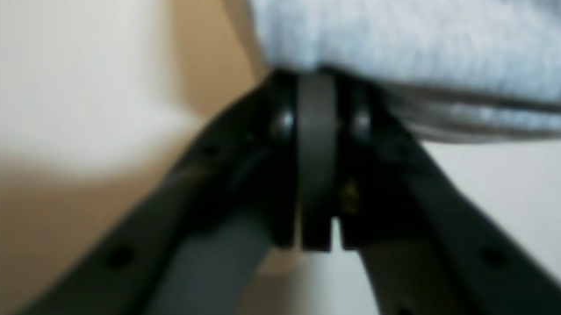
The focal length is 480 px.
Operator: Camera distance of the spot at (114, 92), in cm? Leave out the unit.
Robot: 14.9
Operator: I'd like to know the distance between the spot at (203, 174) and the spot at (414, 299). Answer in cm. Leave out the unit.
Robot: 4.0
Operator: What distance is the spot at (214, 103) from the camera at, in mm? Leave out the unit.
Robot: 146
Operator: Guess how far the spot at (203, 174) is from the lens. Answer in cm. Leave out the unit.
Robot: 8.4
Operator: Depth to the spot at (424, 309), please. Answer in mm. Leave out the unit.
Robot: 73
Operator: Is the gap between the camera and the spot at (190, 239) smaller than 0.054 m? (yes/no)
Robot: no
